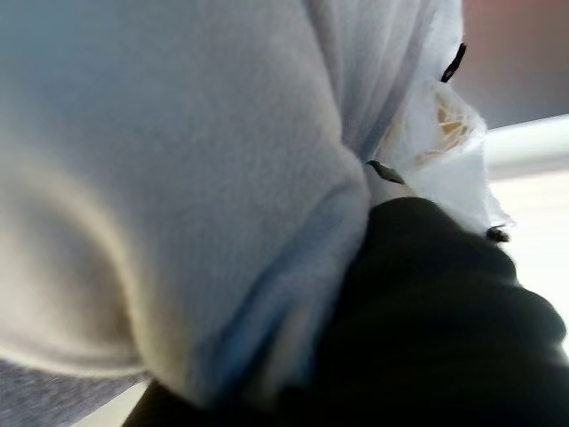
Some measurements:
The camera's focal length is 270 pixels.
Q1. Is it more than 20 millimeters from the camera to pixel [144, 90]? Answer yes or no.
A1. Yes

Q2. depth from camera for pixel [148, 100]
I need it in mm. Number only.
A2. 46

